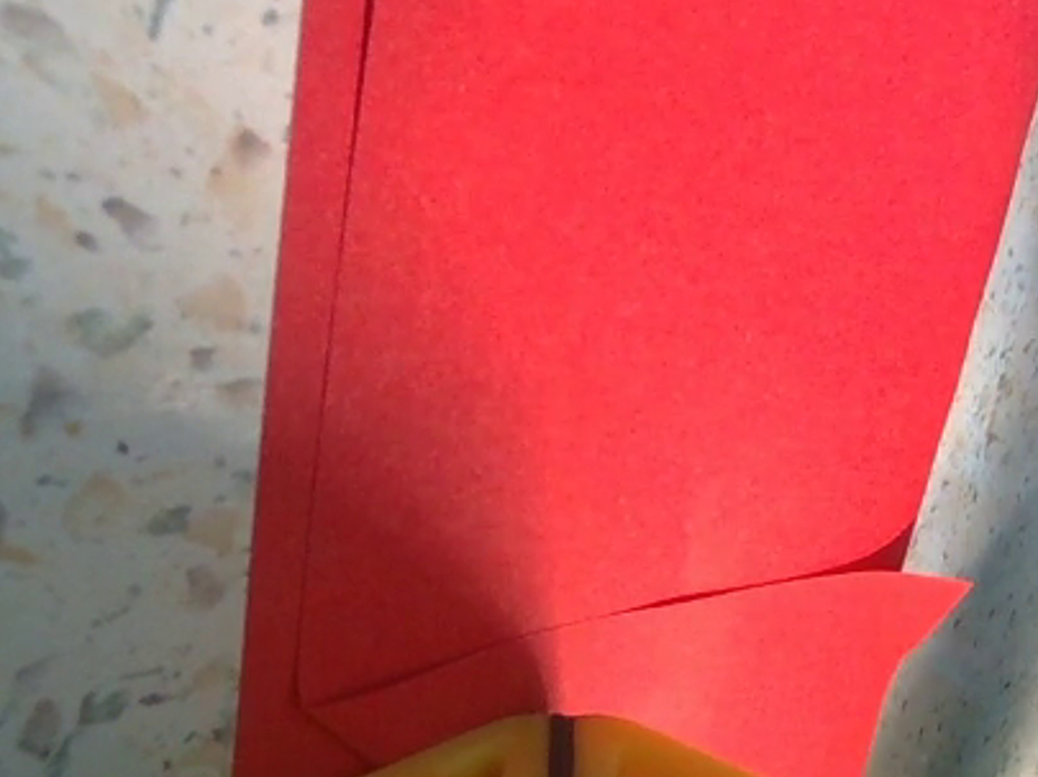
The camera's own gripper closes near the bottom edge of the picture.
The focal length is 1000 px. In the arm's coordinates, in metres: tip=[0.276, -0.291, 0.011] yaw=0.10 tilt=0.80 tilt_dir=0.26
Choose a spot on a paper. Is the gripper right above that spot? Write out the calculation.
Paper: at (675, 252)
Going straight down, the gripper lands at: (545, 756)
Gap right in the picture ≈ 0.015 m
Gap up in the picture ≈ 0.047 m
Picture right, in the arm's axes = (cos(yaw), sin(yaw)) = (cos(0.10), sin(0.10)) = (0.995, 0.100)
Picture up, in the arm's axes = (-sin(yaw), cos(yaw)) = (-0.100, 0.995)
Move = gap right * picture right + gap up * picture up = 0.015 * (0.995, 0.100) + 0.047 * (-0.100, 0.995) = (0.010, 0.048) m
Goal = tip + move = (0.276, -0.291) + (0.010, 0.048) = (0.286, -0.243) m
Distance to move = sqrt(0.010^2 + 0.048^2) = 0.049 m
Lined up (within 0.02 m)? 0.049 >= 0.02, so no
